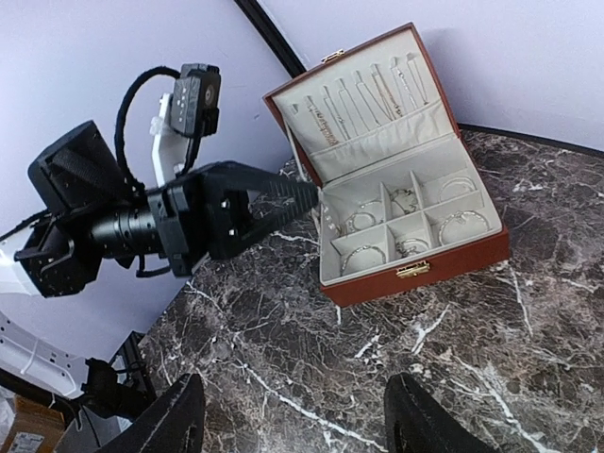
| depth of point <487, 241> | 11.9 inches |
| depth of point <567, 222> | 11.7 inches |
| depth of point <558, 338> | 9.5 inches |
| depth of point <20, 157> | 17.5 inches |
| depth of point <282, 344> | 17.3 inches |
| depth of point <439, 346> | 12.5 inches |
